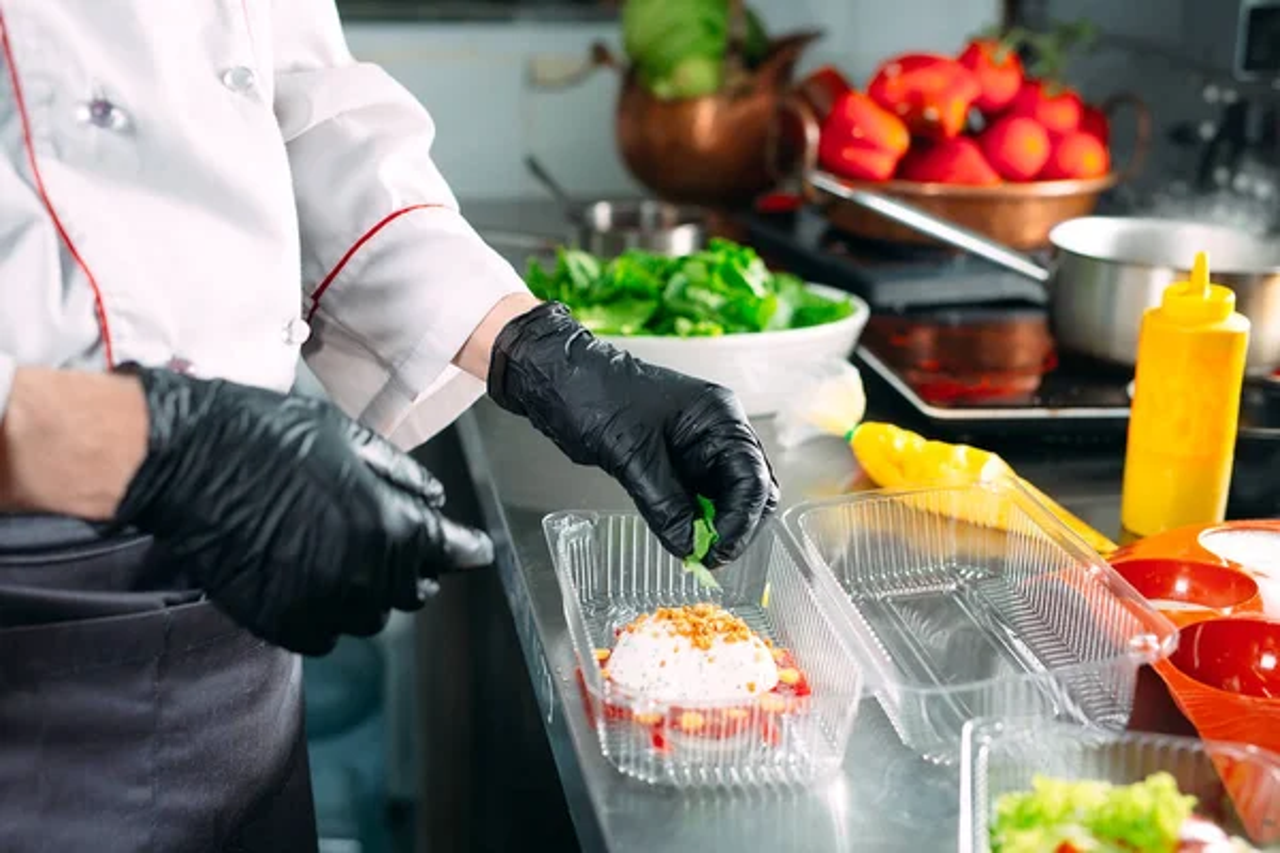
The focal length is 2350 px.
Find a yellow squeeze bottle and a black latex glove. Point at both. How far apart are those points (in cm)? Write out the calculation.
Yellow squeeze bottle: pixel (1185, 408), depth ~ 135.0 cm
Black latex glove: pixel (289, 510), depth ~ 110.1 cm
Gap in the image plane ~ 47.9 cm
Depth gap = 135.0 - 110.1 = 24.9 cm
Total distance = sqrt(gap in the image plane**2 + depth gap**2) = sqrt(47.9**2 + 24.9**2) = 54.0 cm
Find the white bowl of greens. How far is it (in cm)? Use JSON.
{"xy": [711, 316], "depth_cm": 159.4}
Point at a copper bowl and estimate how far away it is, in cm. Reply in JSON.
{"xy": [976, 201], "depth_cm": 185.5}
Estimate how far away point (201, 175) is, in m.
1.24
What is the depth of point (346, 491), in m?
1.11
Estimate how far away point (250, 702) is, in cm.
130.5
